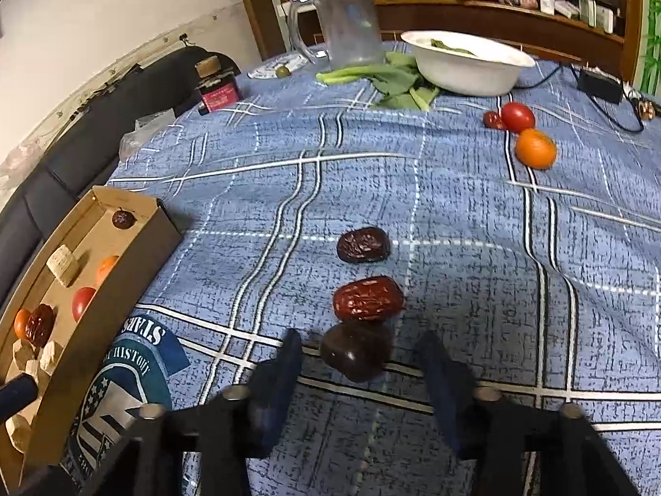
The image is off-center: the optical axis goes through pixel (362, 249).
Where in 3D space is the dark date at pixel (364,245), relative to the camera? Use the camera axes x right, y down, z forward and give the answer in cm. (0.3, -0.7, 14.9)
